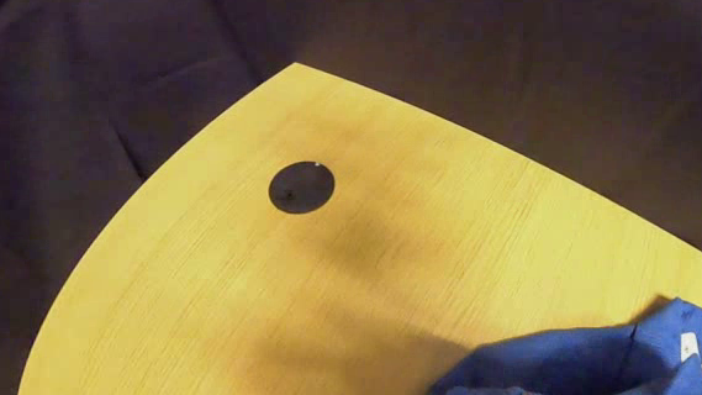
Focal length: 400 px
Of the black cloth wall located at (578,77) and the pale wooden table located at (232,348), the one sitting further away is the pale wooden table.
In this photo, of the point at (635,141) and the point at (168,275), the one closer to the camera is the point at (635,141).
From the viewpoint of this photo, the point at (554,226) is 11 in away.
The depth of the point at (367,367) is 9 in.
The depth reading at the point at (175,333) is 10 in.
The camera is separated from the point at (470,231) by 11 in.
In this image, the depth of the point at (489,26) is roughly 9 in.
